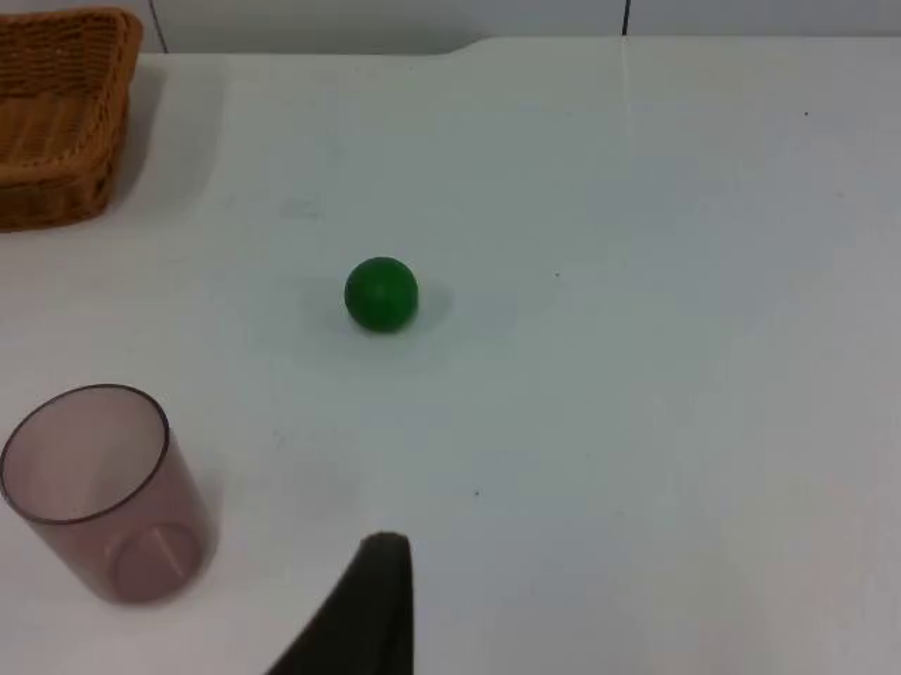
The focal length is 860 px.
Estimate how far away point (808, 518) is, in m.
0.431
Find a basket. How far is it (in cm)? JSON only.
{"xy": [64, 114], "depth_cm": 67.8}
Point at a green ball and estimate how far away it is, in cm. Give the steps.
Position in the image: (382, 294)
Endpoints: (344, 295), (418, 295)
Size in the image = 418 - 344 = 74 px
Physical size ≈ 4.5 cm
Depth = focal length · physical size / size in the image = 860 · 4.5 / 74 = 52.3 cm
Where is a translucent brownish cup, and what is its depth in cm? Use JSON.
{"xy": [99, 492], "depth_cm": 41.3}
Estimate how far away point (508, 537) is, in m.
0.429
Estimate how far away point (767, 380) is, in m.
0.489
